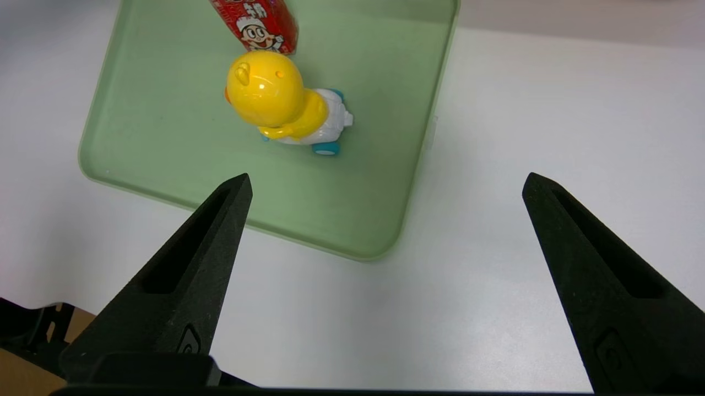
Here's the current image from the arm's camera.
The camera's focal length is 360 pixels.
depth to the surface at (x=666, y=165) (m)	0.27
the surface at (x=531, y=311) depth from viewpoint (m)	0.28
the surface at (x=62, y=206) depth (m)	0.42
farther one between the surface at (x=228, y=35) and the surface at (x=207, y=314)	surface at (x=228, y=35)
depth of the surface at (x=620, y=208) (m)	0.27
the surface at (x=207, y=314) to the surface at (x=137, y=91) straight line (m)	0.41
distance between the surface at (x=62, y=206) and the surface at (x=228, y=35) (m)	0.28
